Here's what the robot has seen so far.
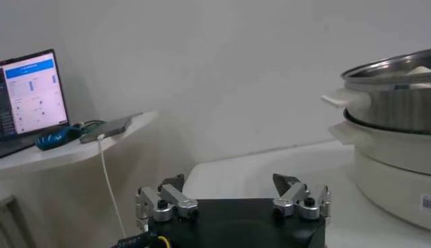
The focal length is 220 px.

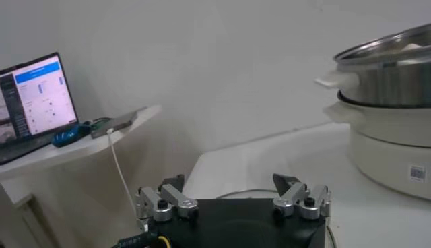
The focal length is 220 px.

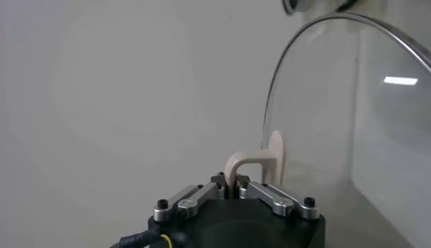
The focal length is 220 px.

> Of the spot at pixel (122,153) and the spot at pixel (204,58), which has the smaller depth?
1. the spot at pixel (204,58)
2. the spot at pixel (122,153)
1.
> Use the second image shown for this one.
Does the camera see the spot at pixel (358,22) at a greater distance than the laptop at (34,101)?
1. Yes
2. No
2.
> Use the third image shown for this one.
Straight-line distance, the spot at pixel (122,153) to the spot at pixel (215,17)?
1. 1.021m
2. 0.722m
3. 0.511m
3.
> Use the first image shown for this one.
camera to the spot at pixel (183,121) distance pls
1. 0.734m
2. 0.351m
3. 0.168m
1.
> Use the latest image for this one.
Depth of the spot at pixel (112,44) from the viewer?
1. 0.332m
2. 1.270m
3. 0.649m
3.
